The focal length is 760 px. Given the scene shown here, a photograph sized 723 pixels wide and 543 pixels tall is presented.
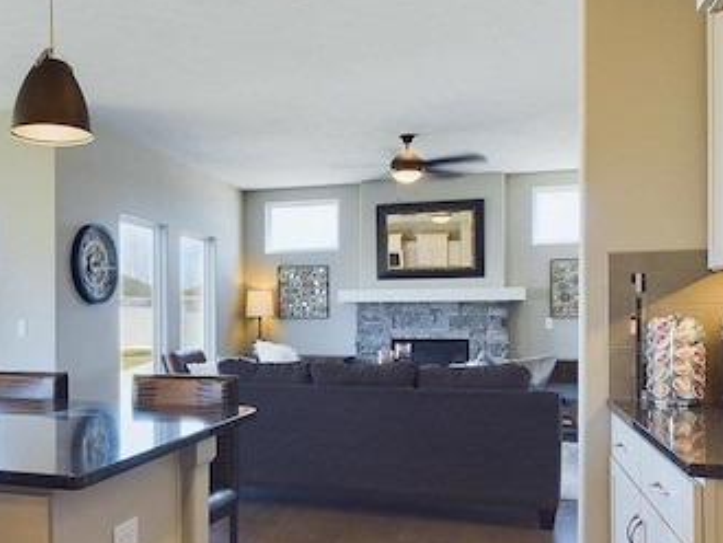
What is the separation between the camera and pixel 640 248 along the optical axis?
2976 millimetres

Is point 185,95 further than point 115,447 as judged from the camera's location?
Yes

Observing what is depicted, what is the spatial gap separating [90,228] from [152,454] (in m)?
4.37

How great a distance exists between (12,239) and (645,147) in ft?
14.1

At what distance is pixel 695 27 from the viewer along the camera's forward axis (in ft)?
9.80

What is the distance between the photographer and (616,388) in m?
2.98

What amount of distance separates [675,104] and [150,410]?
2170 mm

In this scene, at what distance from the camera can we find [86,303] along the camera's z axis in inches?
223

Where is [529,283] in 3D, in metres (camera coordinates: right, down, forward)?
(1.79, 0.15, 8.82)

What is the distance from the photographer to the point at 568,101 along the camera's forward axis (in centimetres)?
581

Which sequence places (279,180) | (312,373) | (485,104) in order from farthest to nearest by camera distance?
(279,180), (485,104), (312,373)

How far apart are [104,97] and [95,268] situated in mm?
1363

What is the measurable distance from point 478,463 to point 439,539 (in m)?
0.54

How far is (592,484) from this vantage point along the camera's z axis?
295 cm

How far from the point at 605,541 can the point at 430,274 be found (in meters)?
6.02

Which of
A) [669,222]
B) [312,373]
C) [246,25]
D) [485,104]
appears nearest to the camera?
[669,222]

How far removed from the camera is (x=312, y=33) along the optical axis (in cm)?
422

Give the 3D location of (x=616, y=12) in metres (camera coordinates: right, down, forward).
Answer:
(0.90, -0.93, 3.03)

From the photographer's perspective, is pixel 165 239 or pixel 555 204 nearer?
pixel 165 239

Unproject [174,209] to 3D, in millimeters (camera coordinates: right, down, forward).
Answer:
(-1813, -600, 7204)

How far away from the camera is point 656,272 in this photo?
296 cm

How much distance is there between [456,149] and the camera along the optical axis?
732 cm

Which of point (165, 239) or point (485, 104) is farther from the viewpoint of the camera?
point (165, 239)
